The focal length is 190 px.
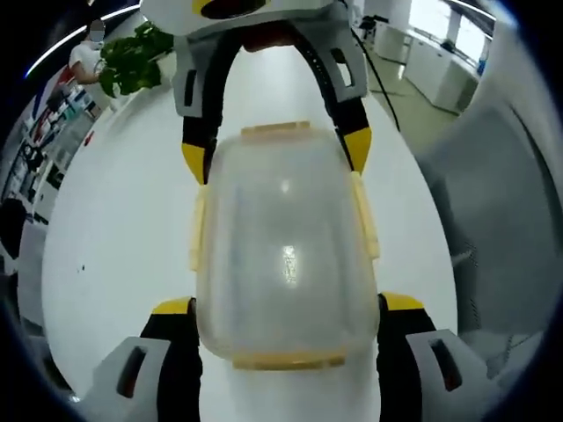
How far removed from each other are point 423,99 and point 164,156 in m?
2.85

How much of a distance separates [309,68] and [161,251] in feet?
1.58

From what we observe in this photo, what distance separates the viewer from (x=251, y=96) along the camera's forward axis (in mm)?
305

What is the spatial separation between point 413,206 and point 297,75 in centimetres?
35.9

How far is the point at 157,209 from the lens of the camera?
0.21 meters

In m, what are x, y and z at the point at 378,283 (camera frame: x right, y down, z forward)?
(0.092, 0.071, 0.160)

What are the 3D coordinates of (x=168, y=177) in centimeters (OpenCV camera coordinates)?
(-17.6, -5.3, 23.6)

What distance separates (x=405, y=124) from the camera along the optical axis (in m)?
1.41

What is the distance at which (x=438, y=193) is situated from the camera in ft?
0.67

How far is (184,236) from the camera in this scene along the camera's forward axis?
195 mm

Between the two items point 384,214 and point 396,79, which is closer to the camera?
point 384,214

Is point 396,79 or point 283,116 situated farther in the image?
point 396,79

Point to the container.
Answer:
(287, 242)

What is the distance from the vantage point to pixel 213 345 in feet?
0.27

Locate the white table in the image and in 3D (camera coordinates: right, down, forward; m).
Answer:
(133, 247), at (-0.214, 0.049, 0.193)

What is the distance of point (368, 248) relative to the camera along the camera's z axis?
0.347 feet

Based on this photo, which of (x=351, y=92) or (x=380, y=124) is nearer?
(x=351, y=92)

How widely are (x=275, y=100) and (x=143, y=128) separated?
12.68 inches

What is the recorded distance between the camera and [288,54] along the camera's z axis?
0.41 m
